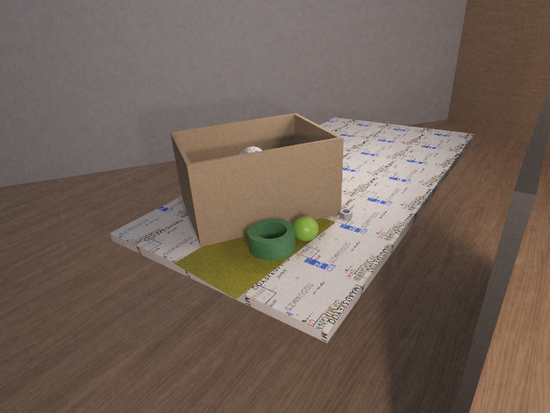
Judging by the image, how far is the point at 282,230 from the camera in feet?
3.080

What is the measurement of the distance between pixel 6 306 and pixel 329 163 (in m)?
1.710

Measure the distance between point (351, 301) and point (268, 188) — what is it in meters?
0.347

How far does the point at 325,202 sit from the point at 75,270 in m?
1.575

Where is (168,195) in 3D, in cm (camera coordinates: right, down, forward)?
(-78.6, -8.5, 277.1)

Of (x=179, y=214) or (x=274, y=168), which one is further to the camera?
(x=179, y=214)

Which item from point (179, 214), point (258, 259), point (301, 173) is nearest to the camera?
point (258, 259)

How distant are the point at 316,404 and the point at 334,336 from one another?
1.005ft

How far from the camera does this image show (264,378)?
1.350 meters

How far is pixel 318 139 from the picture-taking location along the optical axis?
3.533 ft

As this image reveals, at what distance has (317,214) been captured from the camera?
3.391 feet

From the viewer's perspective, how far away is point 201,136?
1121 millimetres

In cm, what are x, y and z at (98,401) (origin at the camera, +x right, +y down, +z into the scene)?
(-61.5, 67.6, 130.0)

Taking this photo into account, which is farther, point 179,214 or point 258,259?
point 179,214

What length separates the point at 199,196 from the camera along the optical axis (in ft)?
2.904

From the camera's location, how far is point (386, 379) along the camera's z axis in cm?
132.2

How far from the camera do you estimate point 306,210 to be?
3.331 feet

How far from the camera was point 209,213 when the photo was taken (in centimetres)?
91.4

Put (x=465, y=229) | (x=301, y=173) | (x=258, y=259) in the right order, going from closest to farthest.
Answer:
1. (x=258, y=259)
2. (x=301, y=173)
3. (x=465, y=229)

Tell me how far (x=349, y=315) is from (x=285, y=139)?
2.726ft

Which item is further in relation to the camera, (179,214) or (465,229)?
(465,229)

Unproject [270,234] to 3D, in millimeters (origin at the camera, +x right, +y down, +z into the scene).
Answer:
(-11, 71, 957)

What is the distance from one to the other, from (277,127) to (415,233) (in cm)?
130.0
